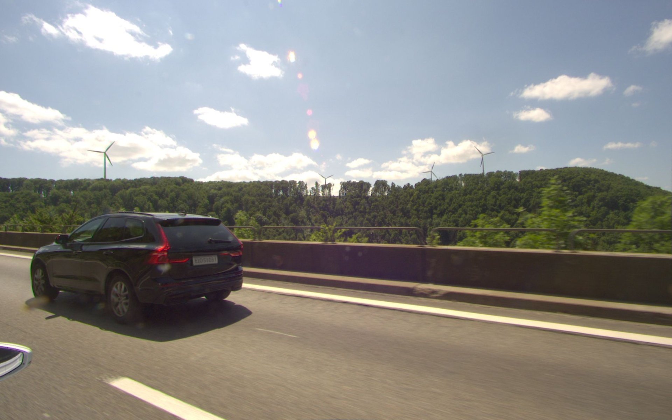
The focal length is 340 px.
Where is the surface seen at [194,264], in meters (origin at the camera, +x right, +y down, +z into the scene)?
(-1.98, 0.65, 4.80)

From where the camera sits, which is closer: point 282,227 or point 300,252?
point 300,252

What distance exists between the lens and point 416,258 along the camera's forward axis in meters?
7.30

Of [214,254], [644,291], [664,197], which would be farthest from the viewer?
[664,197]

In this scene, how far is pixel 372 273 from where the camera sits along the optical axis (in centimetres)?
780

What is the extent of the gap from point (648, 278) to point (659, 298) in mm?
301

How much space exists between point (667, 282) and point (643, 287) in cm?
29

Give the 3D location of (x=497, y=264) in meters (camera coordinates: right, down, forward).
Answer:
(3.04, 0.88, 6.50)

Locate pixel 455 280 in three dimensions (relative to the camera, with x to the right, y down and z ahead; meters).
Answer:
(2.38, 1.23, 6.85)

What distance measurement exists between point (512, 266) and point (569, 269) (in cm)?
87

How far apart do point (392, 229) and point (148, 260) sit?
493 centimetres

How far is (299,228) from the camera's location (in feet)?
30.1

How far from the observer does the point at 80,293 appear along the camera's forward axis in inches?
229

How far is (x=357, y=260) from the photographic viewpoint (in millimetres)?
8019

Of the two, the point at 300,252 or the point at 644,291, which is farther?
the point at 300,252

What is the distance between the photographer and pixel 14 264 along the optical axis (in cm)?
1180

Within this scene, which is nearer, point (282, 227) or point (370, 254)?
point (370, 254)

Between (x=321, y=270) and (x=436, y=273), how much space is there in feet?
9.34

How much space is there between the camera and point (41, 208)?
2772 cm

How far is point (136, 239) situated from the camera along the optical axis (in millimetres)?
5174

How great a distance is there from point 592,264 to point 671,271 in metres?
0.98

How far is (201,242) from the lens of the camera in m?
4.93

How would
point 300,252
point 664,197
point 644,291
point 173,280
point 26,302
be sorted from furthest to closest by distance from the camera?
point 664,197 > point 300,252 > point 26,302 > point 644,291 > point 173,280
